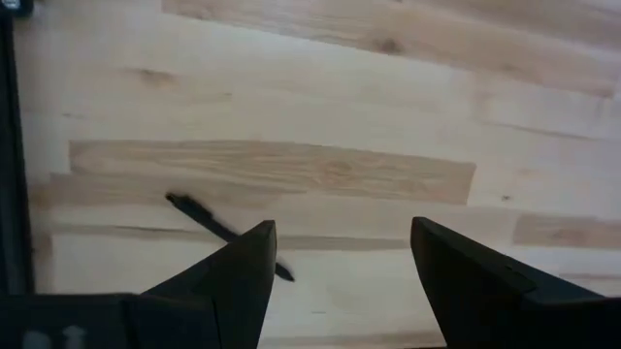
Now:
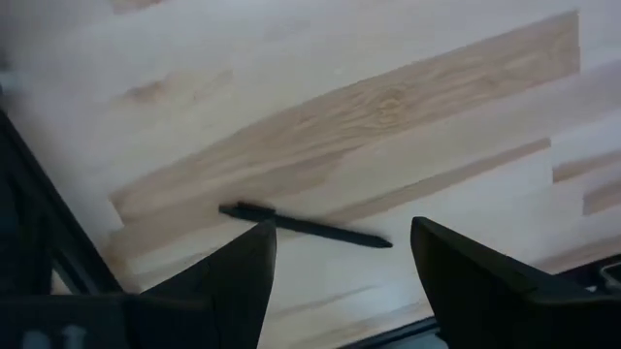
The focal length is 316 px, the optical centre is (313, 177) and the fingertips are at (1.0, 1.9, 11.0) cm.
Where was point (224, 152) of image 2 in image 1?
[194, 151]
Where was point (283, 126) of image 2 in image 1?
[251, 152]
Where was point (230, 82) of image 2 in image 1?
[227, 102]
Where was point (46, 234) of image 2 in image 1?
out of view
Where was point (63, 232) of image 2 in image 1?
[7, 155]
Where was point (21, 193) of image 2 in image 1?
out of view
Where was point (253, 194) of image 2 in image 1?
[200, 194]
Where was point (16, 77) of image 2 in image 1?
[47, 10]
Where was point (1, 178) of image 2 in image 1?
out of view
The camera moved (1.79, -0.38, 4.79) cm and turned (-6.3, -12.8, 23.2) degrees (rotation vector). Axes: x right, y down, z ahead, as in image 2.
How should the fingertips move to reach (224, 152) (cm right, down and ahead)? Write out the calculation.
Same point in image 1: (194, 151)
Lens distortion: small
With the camera's turn undone = (194, 151) rotated by (6.3, 12.8, -23.2) degrees = (260, 152)
Shift in x = 260 - 224 = 36 px
Pixels from centre = 260 - 313 = -53 px
Depth = (focal length * move right - pixels from centre * move ahead) / shift = (316 * 1.79 - (-53) * 4.79) / 36 = (565.64 - (-253.87)) / 36 = 819.51 / 36 = 22.8 cm
Right of the camera = (x - centre x) * depth / focal length = (224 - 313) * 22.8 / 316 = -6.4 cm
Down from the camera = (y - centre y) * depth / focal length = (152 - 177) * 22.8 / 316 = -1.8 cm
From the fingertips = (right, down, depth) - fingertips = (-6.4, -1.8, 22.8) - (1.0, 1.9, 11.0) = (-7.4, -3.7, 11.8) cm
Between the fingers? no
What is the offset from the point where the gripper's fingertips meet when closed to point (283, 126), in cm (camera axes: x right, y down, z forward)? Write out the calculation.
Same point in image 1: (251, 152)
Lens distortion: small
With the camera's turn undone = (251, 152) rotated by (6.3, 12.8, -23.2) degrees = (309, 131)
Shift in x = 309 - 283 = 26 px
Pixels from centre = 309 - 313 = -4 px
Depth = (focal length * move right - pixels from centre * move ahead) / shift = (316 * 1.79 - (-4) * 4.79) / 26 = (565.64 - (-19.16)) / 26 = 584.8 / 26 = 22.5 cm
Right of the camera = (x - centre x) * depth / focal length = (283 - 313) * 22.5 / 316 = -2.1 cm
Down from the camera = (y - centre y) * depth / focal length = (126 - 177) * 22.5 / 316 = -3.6 cm
From the fingertips = (right, down, depth) - fingertips = (-2.1, -3.6, 22.5) - (1.0, 1.9, 11.0) = (-3.1, -5.5, 11.5) cm
Between the fingers? no
